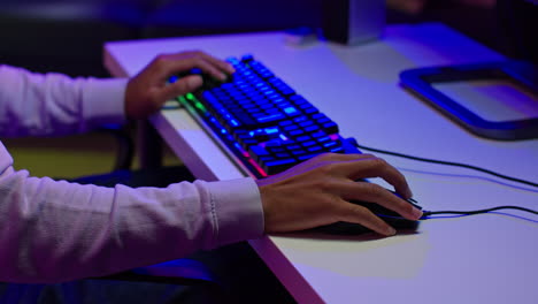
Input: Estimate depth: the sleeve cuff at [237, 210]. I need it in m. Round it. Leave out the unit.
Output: 1.3
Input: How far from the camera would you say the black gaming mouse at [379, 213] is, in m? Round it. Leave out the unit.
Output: 1.3
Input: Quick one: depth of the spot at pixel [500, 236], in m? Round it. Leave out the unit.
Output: 1.3
